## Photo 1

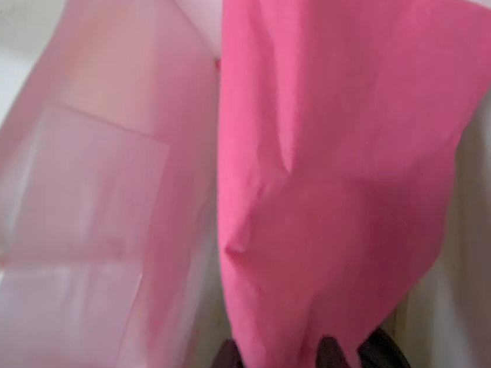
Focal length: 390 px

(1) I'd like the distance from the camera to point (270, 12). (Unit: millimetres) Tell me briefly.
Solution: About 82 mm from the camera.
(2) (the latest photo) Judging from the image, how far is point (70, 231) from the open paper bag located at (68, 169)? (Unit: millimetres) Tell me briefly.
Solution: My estimate is 15 mm.
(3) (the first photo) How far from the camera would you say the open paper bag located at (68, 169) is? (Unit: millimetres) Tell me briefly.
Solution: The camera is 103 mm from the open paper bag located at (68, 169).
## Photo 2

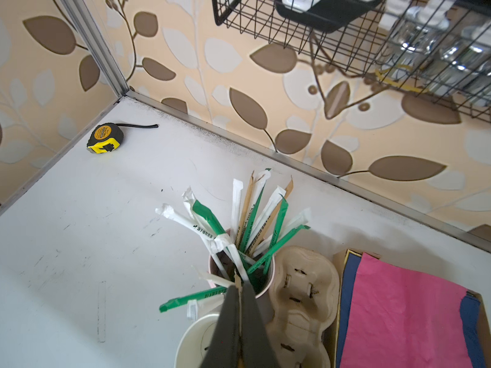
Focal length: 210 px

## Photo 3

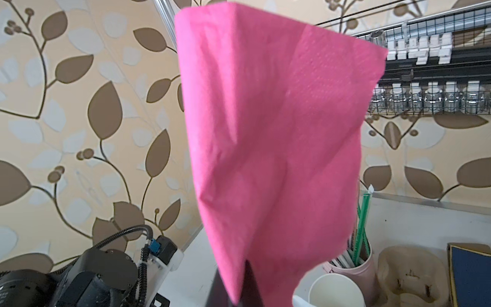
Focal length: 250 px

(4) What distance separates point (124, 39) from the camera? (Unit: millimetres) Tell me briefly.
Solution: 724 mm, roughly.
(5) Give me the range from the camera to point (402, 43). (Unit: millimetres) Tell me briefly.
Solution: The camera is 399 mm from point (402, 43).
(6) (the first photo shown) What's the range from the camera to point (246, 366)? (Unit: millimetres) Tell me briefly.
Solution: Depth: 89 mm.
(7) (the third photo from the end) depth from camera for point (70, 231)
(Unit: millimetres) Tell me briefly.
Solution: Roughly 107 mm.
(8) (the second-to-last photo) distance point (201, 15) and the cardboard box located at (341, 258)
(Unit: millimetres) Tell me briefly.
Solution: ~463 mm
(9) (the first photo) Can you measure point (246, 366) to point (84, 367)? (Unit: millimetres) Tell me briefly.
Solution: Close to 54 mm.
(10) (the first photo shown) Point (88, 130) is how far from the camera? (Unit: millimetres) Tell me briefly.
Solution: Point (88, 130) sits about 105 mm away.
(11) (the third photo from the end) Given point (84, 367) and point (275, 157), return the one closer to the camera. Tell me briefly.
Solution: Point (275, 157).
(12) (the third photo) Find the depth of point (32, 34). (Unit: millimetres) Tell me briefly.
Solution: Around 560 mm.
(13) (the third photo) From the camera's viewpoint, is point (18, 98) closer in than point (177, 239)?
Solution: yes
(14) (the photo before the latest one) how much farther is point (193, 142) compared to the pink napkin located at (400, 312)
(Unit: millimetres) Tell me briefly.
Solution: About 222 mm further away.
